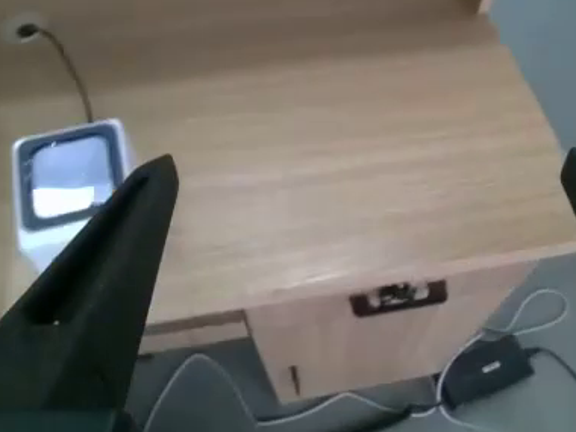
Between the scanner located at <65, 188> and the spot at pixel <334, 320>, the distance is 32.3 centimetres.
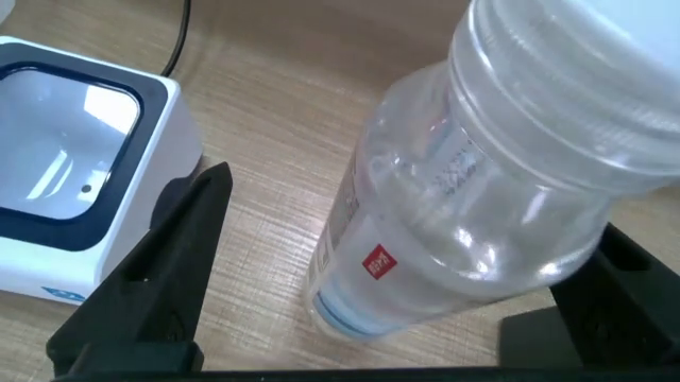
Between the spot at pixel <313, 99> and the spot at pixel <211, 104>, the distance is 7.4 centimetres.
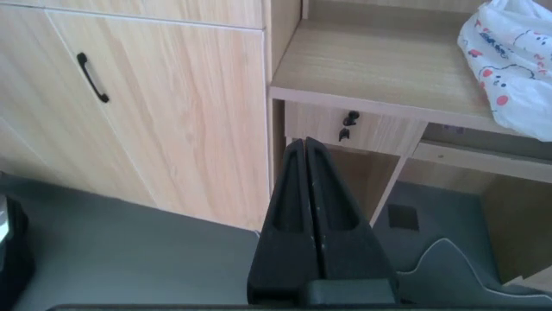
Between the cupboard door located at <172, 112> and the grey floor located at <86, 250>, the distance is 75.1 centimetres.
